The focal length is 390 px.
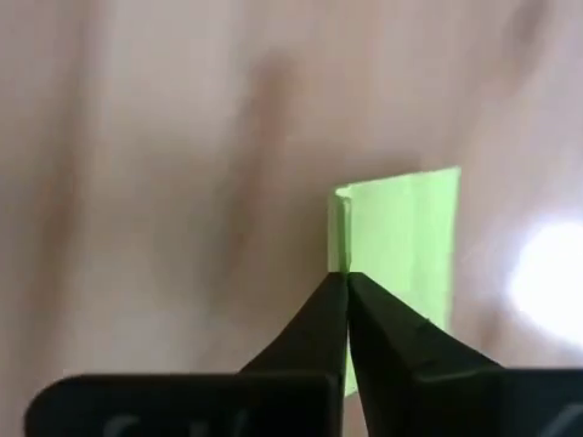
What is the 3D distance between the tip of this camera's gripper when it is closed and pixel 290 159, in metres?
0.049

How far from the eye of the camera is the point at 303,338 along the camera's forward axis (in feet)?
0.223

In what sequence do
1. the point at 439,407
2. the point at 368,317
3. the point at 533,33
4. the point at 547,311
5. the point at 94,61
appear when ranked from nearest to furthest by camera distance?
the point at 439,407
the point at 368,317
the point at 94,61
the point at 533,33
the point at 547,311

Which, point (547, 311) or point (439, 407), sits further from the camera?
point (547, 311)

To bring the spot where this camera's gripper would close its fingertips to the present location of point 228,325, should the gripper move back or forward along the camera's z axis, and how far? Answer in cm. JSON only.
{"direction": "forward", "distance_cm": 2.8}

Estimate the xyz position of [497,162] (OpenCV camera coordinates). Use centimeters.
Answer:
(8.7, -2.4, 16.2)

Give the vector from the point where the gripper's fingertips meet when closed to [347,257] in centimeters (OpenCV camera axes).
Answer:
(0.1, -0.6, 1.4)

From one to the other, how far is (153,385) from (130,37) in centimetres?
10.8

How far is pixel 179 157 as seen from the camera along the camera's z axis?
123mm

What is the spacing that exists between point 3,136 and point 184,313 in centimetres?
7.1

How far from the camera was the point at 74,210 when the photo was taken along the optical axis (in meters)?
0.117

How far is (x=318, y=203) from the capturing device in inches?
5.48

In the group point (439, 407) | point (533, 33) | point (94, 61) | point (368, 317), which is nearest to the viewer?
point (439, 407)

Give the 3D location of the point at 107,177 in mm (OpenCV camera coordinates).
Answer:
(-53, -12, 118)

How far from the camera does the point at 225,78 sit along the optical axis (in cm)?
12.4

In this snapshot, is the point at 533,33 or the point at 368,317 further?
the point at 533,33

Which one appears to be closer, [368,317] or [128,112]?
[368,317]

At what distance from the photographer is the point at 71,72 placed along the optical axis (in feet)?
0.365

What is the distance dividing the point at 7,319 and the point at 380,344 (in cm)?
10.7

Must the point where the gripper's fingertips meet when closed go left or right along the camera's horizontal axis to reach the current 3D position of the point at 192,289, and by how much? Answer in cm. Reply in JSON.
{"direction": "left", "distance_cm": 4.9}

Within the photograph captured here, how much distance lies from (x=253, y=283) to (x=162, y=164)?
0.049m

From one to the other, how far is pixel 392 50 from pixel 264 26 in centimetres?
4.7

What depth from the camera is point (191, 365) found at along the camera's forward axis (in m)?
0.134

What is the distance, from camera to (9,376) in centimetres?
11.8

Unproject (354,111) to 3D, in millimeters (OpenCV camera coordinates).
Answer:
(22, -38, 139)

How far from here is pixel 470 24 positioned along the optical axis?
148 millimetres

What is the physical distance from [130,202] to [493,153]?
140mm
